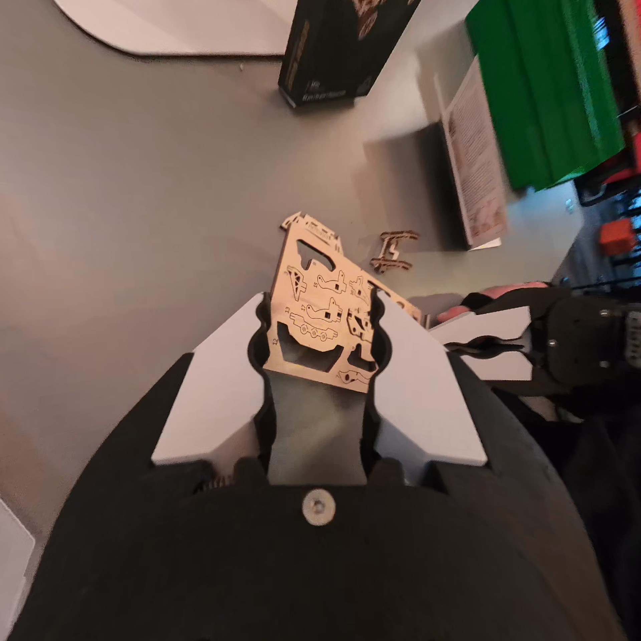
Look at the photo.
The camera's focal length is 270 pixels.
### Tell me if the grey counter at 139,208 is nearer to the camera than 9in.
Yes.

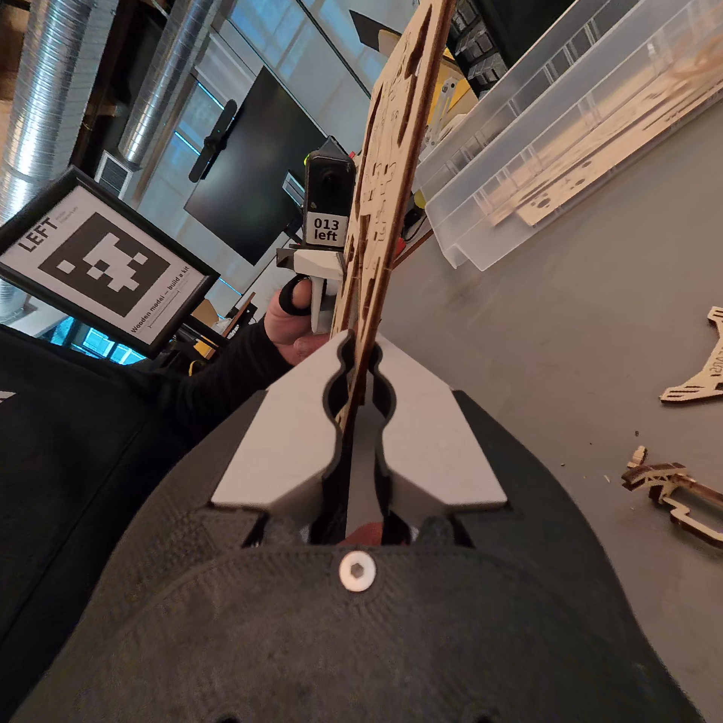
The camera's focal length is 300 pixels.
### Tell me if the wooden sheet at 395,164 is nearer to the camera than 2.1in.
No.

